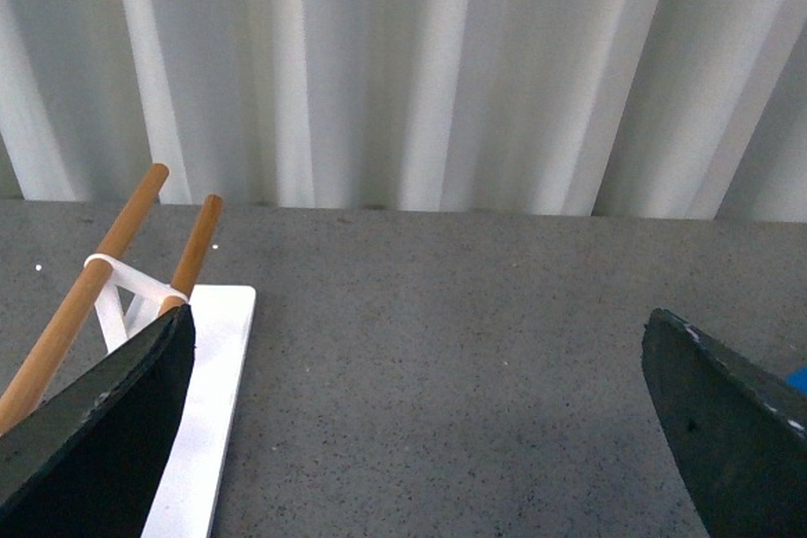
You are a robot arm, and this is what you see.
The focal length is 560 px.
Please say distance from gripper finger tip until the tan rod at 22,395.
My estimate: 0.23 m.
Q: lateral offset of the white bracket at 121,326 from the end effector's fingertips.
0.17 m to the left, more or less.
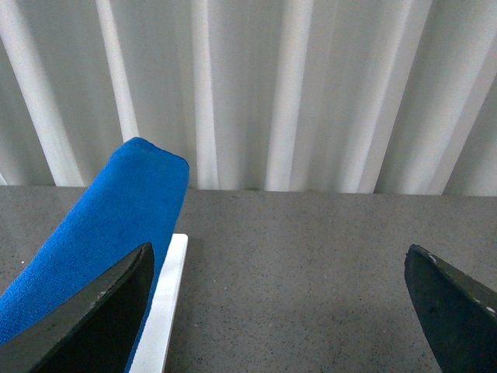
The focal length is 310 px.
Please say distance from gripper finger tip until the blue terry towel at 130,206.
My estimate: 0.26 m.
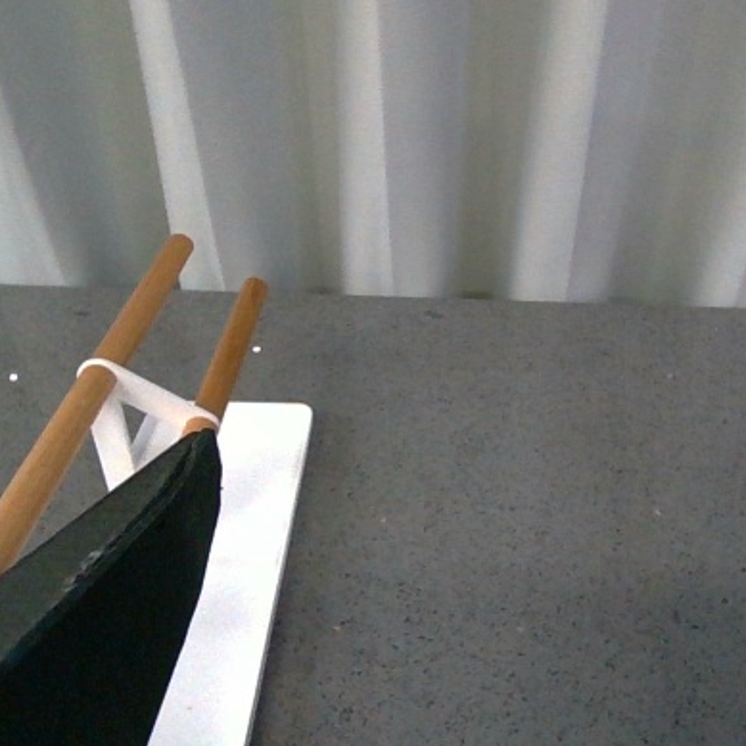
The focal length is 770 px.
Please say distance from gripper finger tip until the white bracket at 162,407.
My estimate: 0.28 m.
